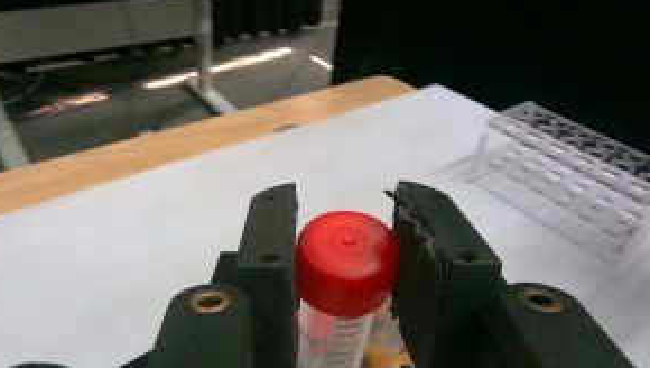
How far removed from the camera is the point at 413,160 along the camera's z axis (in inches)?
21.15

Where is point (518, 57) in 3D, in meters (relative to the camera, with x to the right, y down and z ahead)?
(0.465, -0.304, 1.213)

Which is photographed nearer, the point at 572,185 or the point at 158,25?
the point at 572,185

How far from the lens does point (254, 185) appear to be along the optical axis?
0.466 m

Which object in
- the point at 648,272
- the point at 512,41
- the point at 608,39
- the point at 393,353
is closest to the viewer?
the point at 393,353

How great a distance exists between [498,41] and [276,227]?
1304 millimetres

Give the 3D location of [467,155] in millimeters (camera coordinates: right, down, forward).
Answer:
(159, -31, 559)

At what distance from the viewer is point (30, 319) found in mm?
309

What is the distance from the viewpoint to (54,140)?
5.230 feet

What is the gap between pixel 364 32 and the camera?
1.626m

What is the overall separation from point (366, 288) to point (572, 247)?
416mm

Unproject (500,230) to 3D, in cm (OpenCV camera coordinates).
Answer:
(16.1, 4.3, 45.3)

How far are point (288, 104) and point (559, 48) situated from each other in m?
0.749

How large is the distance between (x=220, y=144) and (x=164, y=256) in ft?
0.683

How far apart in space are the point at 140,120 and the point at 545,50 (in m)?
1.335

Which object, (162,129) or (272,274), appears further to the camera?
(162,129)

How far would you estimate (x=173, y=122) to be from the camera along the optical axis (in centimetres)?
178.2

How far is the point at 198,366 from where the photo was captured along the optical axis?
0.054 meters

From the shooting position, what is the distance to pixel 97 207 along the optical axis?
0.410 meters

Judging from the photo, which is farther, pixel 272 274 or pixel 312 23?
pixel 312 23

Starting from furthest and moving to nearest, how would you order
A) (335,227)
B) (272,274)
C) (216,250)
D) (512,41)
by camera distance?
(512,41) > (216,250) > (335,227) > (272,274)

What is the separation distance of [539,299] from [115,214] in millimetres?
395

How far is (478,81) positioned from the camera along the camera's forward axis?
1353mm
